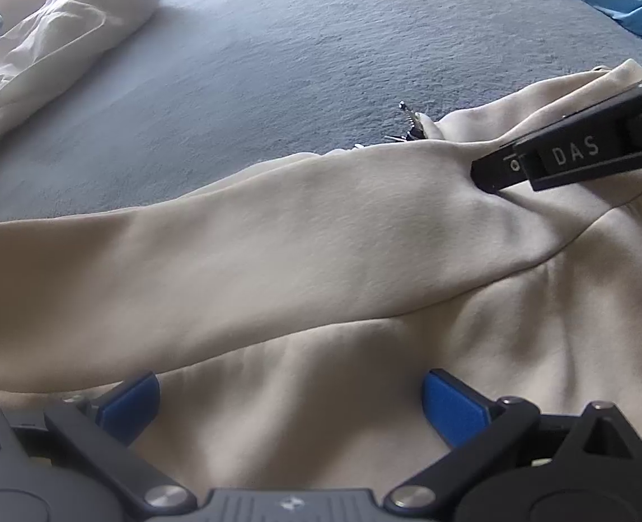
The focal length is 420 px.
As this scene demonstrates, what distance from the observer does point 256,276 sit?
0.535 feet

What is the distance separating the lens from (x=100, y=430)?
0.08 meters

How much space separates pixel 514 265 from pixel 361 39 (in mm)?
249

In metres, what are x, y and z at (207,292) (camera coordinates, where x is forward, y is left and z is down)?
(0.164, 0.046, 0.012)

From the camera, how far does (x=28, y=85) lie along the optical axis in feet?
1.11

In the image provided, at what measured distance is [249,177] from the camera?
0.20 m

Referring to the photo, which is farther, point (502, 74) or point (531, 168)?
point (502, 74)

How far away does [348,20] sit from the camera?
338 mm

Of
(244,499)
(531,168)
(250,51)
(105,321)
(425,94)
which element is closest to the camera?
(244,499)

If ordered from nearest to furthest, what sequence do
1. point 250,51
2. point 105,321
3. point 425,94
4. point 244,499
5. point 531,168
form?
point 244,499, point 531,168, point 105,321, point 425,94, point 250,51

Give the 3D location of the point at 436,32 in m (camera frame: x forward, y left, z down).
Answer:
(0.310, -0.101, -0.194)

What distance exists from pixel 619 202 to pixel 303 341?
0.17 meters

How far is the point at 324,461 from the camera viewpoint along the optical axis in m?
0.13

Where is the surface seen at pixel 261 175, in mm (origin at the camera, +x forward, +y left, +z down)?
(193, 28, -40)

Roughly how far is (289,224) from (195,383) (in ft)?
0.25

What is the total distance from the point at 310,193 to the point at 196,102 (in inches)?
6.60

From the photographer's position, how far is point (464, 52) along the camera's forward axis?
11.29 inches

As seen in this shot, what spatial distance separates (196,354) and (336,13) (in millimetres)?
346

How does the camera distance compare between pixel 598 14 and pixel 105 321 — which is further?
pixel 598 14

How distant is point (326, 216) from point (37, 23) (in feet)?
1.96

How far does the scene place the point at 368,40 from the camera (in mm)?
312

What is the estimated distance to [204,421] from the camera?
14.1 centimetres
